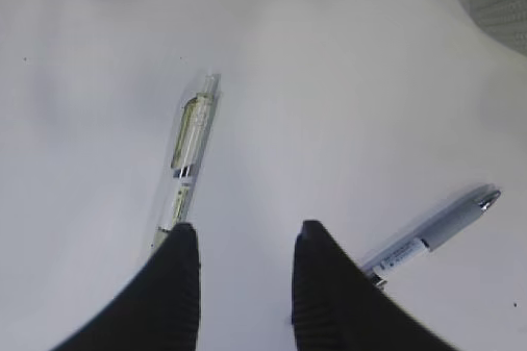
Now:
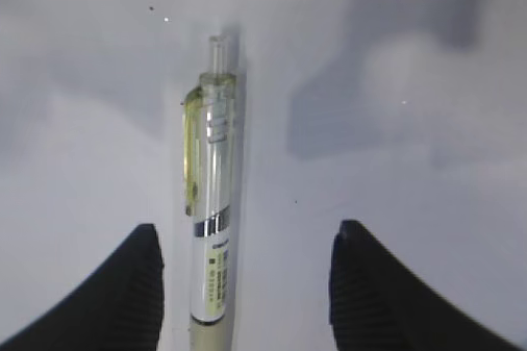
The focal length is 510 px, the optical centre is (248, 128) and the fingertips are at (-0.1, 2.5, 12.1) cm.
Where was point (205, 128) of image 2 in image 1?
[194, 117]
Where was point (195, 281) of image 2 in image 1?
[167, 204]
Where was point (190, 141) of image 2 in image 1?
[182, 127]
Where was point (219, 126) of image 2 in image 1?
[201, 118]
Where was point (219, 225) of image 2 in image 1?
[188, 172]
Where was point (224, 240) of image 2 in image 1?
[189, 182]
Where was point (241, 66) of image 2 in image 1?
[217, 93]
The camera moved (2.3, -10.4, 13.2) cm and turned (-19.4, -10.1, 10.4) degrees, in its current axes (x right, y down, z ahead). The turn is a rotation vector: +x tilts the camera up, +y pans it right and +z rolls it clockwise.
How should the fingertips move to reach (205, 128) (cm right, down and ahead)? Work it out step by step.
In image 1: (194, 117)
Lens distortion: small
Corrected for the turn = (194, 117) rotated by (19.4, 10.1, -10.4) degrees = (266, -61)
Disparity in y = -61 - 128 = -189 px
Pixels from centre = -61 - 128 = -189 px
Depth = (focal length * move down - pixels from centre * move ahead) / disparity = (510 * (-10.4) - (-189) * 13.2) / (-189) = (-5304 - (-2494.8)) / (-189) = -2809.2 / (-189) = 14.9 cm
Right of the camera = (x - centre x) * depth / focal length = (205 - 248) * 14.9 / 510 = -1.3 cm
Down from the camera = (y - centre y) * depth / focal length = (128 - 128) * 14.9 / 510 = 0.0 cm
Offset = (right, down, depth) - fingertips = (-1.3, 0.0, 14.9) - (-0.1, 2.5, 12.1) = (-1.2, -2.5, 2.8) cm
Between the fingers? no
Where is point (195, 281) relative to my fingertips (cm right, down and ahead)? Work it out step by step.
In image 1: (167, 204)
Lens distortion: small
Corrected for the turn = (167, 204) rotated by (19.4, 10.1, -10.4) degrees = (257, 35)
Disparity in y = 35 - 281 = -246 px
Pixels from centre = 35 - 128 = -93 px
Depth = (focal length * move down - pixels from centre * move ahead) / disparity = (510 * (-10.4) - (-93) * 13.2) / (-246) = (-5304 - (-1227.6)) / (-246) = -4076.4 / (-246) = 16.6 cm
Right of the camera = (x - centre x) * depth / focal length = (195 - 248) * 16.6 / 510 = -1.7 cm
Down from the camera = (y - centre y) * depth / focal length = (281 - 128) * 16.6 / 510 = 5.0 cm
Offset = (right, down, depth) - fingertips = (-1.7, 5.0, 16.6) - (-0.1, 2.5, 12.1) = (-1.6, 2.5, 4.5) cm
Between the fingers? no
